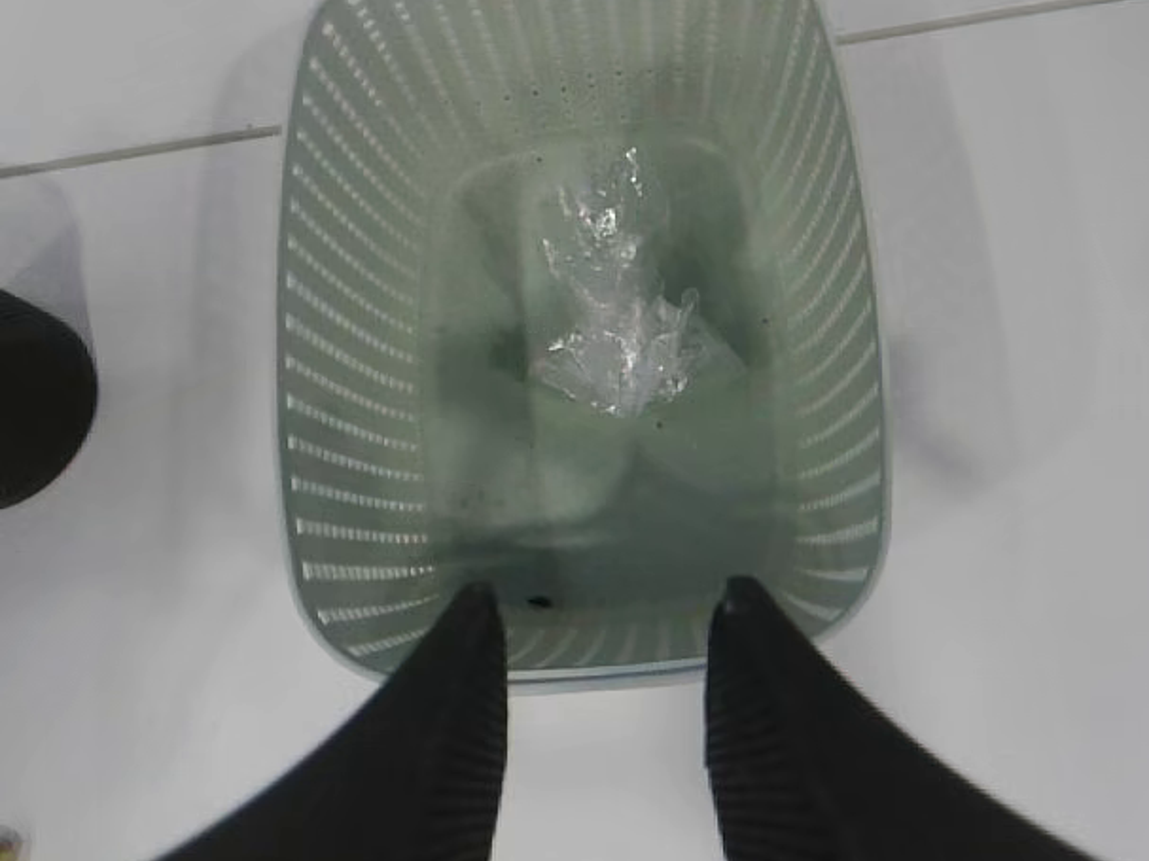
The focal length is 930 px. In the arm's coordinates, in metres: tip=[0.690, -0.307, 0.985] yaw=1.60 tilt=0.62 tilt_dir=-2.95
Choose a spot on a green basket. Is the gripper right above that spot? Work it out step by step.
Green basket: at (332, 470)
Going straight down, the gripper lands at: (656, 593)
Gap right in the image: about -0.088 m
Gap up in the image: about 0.036 m
Image right, in the arm's axes = (cos(yaw), sin(yaw)) = (cos(1.60), sin(1.60)) = (-0.029, 1.000)
Image up, in the arm's axes = (-sin(yaw), cos(yaw)) = (-1.000, -0.029)
Move = gap right * image right + gap up * image up = -0.088 * (-0.029, 1.000) + 0.036 * (-1.000, -0.029) = (-0.033, -0.089) m
New position = tip + move = (0.690, -0.307) + (-0.033, -0.089) = (0.657, -0.396) m
Length of the move = sqrt((-0.033)^2 + (-0.089)^2) = 0.095 m
Lined up (within 0.02 m)? 0.095 >= 0.02, so no
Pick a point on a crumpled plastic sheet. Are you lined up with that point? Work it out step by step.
Crumpled plastic sheet: at (616, 335)
Going straight down, the gripper lands at: (656, 593)
Gap right in the image: about -0.010 m
Gap up in the image: about 0.079 m
Image right, in the arm's axes = (cos(yaw), sin(yaw)) = (cos(1.60), sin(1.60)) = (-0.029, 1.000)
Image up, in the arm's axes = (-sin(yaw), cos(yaw)) = (-1.000, -0.029)
Move = gap right * image right + gap up * image up = -0.010 * (-0.029, 1.000) + 0.079 * (-1.000, -0.029) = (-0.079, -0.012) m
New position = tip + move = (0.690, -0.307) + (-0.079, -0.012) = (0.611, -0.319) m
Length of the move = sqrt((-0.079)^2 + (-0.012)^2) = 0.080 m
Lined up (within 0.02 m)? 0.080 >= 0.02, so no
